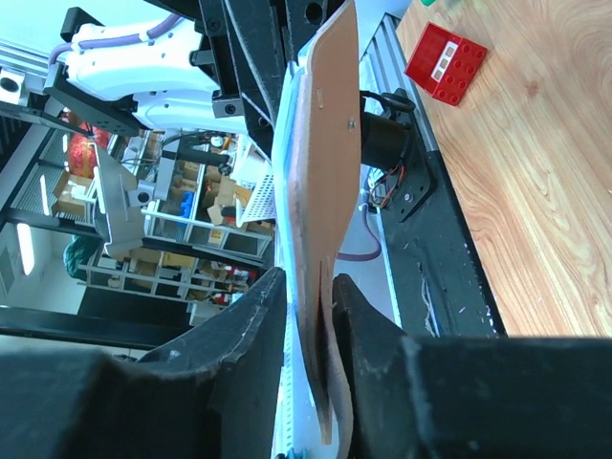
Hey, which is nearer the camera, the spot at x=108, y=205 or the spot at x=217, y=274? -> The spot at x=108, y=205.
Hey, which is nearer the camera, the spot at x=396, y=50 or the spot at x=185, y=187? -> The spot at x=396, y=50.
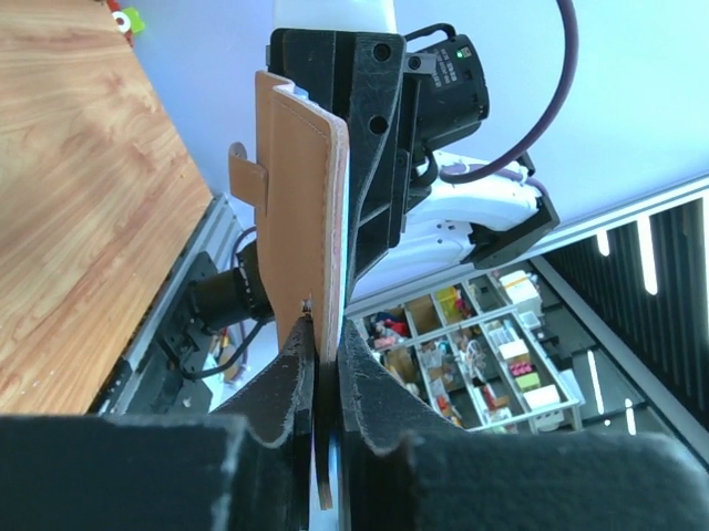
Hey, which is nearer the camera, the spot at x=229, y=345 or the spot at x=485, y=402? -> The spot at x=229, y=345.
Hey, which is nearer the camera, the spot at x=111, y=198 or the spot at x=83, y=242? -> The spot at x=83, y=242.
